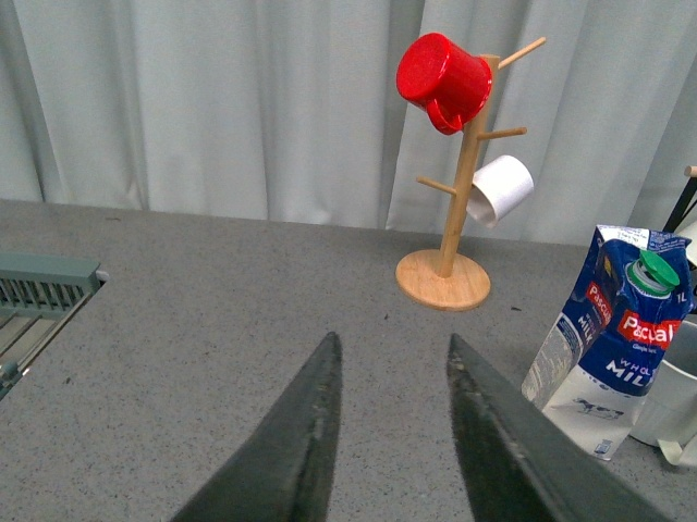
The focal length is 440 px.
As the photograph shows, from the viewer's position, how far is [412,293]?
569mm

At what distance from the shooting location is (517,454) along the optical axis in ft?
0.215

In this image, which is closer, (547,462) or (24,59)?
(547,462)

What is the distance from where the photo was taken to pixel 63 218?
2.288ft

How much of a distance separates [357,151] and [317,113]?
0.080m

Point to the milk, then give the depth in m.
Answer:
(615, 337), 0.307 m

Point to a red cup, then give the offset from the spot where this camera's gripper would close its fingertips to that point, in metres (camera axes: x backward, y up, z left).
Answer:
[441, 76], offset (-0.296, 0.194, -0.076)

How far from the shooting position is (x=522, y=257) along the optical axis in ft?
2.232

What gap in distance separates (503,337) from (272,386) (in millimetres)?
279

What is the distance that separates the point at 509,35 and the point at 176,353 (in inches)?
22.58

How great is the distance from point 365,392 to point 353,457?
0.244 ft

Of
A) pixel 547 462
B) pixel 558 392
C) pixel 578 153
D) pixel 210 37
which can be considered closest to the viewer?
pixel 547 462

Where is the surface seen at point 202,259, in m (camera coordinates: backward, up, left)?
(-0.621, 0.012, 0.208)

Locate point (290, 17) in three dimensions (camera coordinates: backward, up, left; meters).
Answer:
(-0.571, 0.331, 0.076)

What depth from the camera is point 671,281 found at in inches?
11.41

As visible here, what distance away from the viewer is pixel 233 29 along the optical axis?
1.888 ft

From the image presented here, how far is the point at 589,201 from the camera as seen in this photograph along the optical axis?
67.8 cm

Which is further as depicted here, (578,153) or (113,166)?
(113,166)

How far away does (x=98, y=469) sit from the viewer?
357 mm
